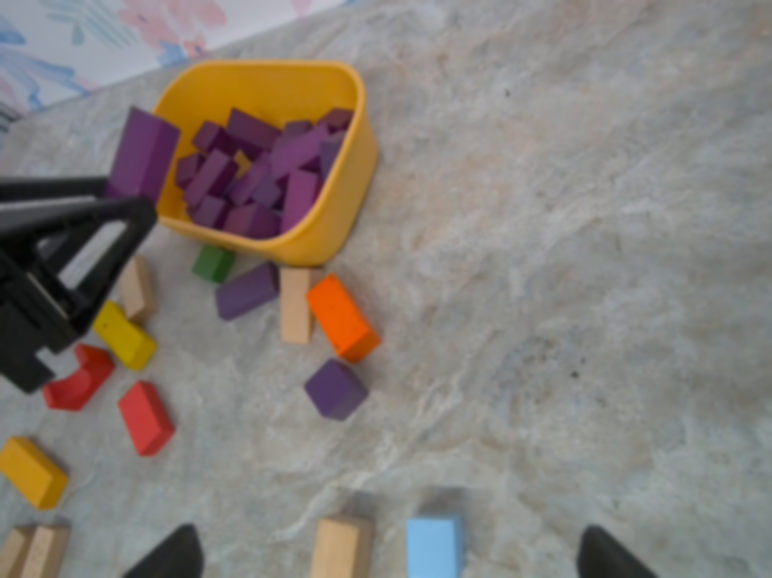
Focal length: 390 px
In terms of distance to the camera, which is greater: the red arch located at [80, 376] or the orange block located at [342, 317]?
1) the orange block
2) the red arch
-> 2
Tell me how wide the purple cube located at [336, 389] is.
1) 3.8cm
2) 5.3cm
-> 1
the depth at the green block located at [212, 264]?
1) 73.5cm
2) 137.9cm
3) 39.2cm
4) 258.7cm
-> 3
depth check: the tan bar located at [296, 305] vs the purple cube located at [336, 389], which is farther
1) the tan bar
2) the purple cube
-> 1
